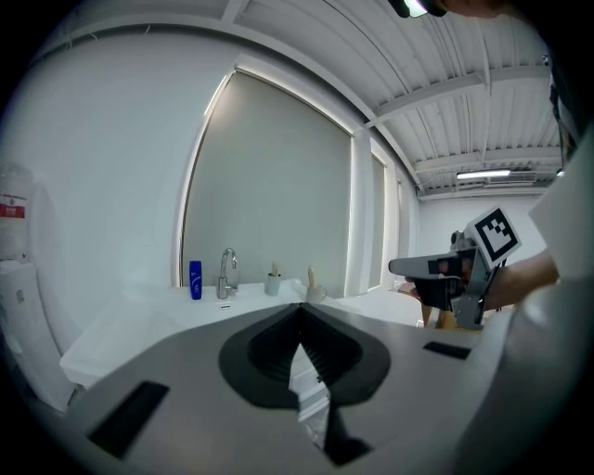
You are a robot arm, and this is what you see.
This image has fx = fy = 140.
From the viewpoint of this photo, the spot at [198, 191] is 693 mm away.
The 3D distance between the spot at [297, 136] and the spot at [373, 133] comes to 1286 mm.
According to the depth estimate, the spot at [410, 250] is 2361 mm from the camera.
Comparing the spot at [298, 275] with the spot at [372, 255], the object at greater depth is the spot at [372, 255].
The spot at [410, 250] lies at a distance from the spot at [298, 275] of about 2593 mm.
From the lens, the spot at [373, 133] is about 1529 mm away.
